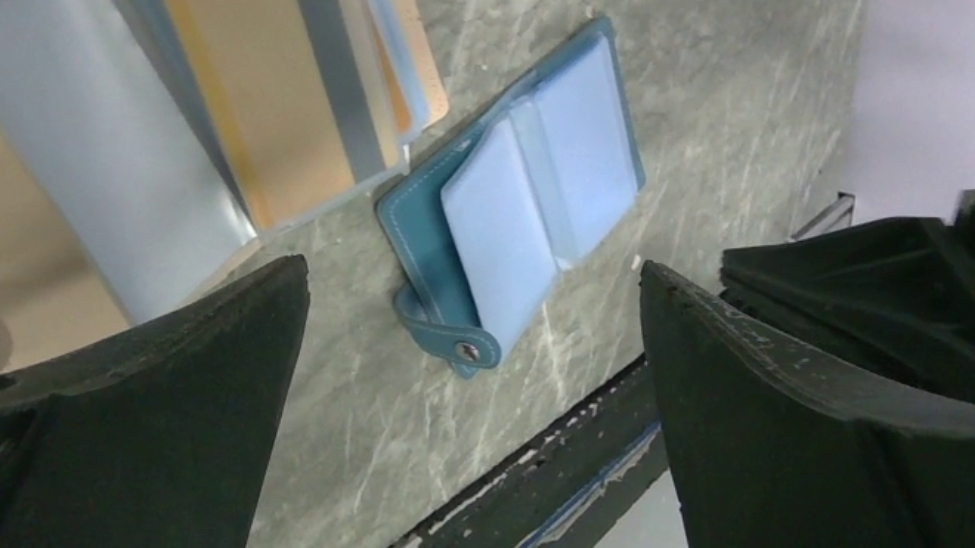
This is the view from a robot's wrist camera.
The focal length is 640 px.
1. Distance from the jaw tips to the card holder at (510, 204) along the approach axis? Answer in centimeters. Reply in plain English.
Moving straight along its axis, the tool tip reaches the level of the card holder at (510, 204) after 9.0 cm.
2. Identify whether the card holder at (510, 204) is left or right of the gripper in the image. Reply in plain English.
Relative to the gripper, the card holder at (510, 204) is on the right.
